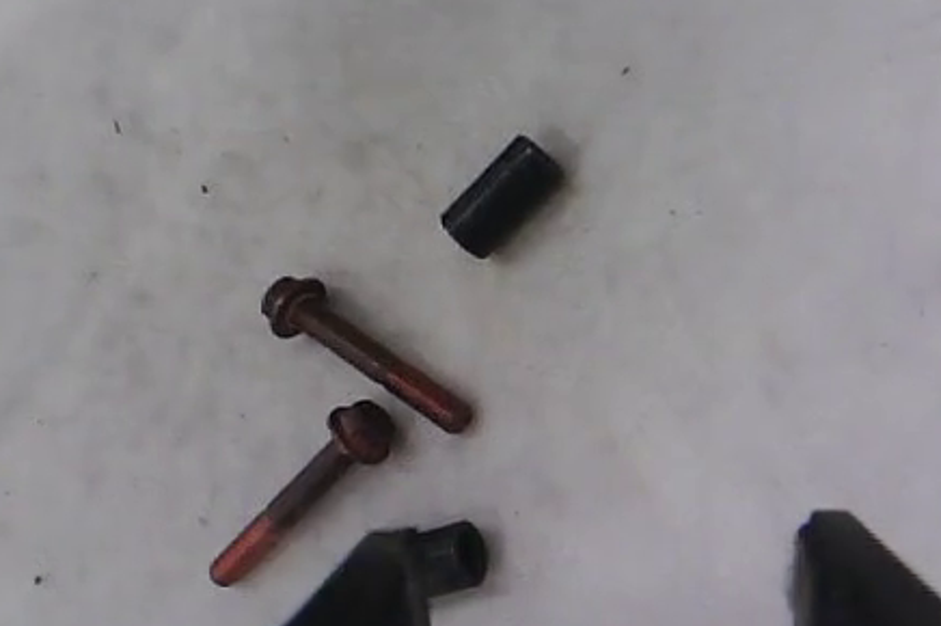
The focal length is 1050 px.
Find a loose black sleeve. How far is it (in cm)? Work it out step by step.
Pixel: (499, 195)
Edges: (458, 244), (548, 154)
Span in the image = √((548 - 458)² + (244 - 154)²) = 127 px
True span ≈ 3.5 cm
Distance = focal length · true span / span in the image = 1050 · 3.5 / 127 = 28.9 cm
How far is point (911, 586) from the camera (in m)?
0.098
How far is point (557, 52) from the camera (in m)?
0.303
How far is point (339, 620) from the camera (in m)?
0.095
